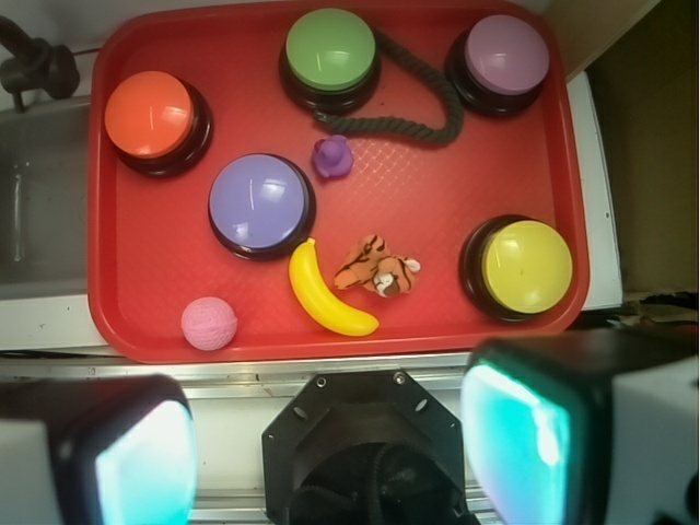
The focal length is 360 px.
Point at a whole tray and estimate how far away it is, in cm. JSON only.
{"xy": [153, 235], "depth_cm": 29.5}
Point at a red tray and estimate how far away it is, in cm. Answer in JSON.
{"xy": [153, 329], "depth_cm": 28.9}
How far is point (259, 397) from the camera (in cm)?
28.6
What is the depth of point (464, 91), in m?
0.30
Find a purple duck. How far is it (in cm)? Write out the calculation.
Location: (331, 158)
Opposite edges: (325, 138), (338, 177)
Apparent span = sqrt((338 - 325)**2 + (177 - 138)**2) = 41 px
Physical span ~ 3.2 cm
Distance from the camera = focal length * physical span / apparent span = 360 * 3.2 / 41 = 28.1 cm
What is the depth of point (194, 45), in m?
0.31
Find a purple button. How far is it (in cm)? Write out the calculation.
Location: (260, 203)
Opposite edges: (209, 206), (315, 206)
Apparent span = 315 - 209 = 106 px
Physical span ~ 8.2 cm
Distance from the camera = focal length * physical span / apparent span = 360 * 8.2 / 106 = 27.8 cm
